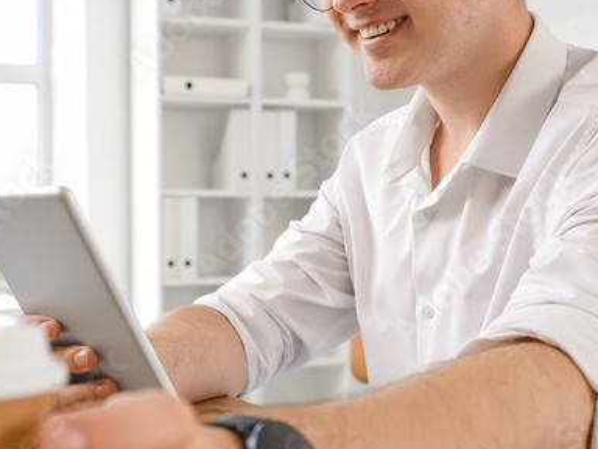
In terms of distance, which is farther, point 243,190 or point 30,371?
point 243,190

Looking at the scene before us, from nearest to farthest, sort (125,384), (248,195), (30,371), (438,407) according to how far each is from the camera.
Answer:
(30,371), (438,407), (125,384), (248,195)

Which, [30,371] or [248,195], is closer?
[30,371]

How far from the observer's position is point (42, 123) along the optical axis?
4.51 meters

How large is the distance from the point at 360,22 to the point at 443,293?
443 mm

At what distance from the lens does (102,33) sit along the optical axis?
4.21 meters

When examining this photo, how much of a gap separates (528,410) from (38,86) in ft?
13.4

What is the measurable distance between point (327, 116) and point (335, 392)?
1196 millimetres

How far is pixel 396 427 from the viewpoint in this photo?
616 millimetres

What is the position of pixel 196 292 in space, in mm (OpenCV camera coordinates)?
(-440, 291, 4299)

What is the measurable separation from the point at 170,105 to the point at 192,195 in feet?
1.37

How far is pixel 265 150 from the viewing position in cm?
422

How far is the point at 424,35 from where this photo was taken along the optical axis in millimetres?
1496

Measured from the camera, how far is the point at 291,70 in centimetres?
453

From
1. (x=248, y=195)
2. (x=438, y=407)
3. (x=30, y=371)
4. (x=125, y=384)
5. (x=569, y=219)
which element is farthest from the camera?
(x=248, y=195)

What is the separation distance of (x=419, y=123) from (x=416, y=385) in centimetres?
94

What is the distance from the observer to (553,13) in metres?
3.49

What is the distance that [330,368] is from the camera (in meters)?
4.42

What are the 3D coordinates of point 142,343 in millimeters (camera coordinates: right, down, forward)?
(-114, 87, 725)

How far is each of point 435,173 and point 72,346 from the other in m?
0.83

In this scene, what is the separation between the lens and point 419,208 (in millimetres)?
1440

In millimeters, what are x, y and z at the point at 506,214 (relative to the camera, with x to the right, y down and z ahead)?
(256, -12, 1335)
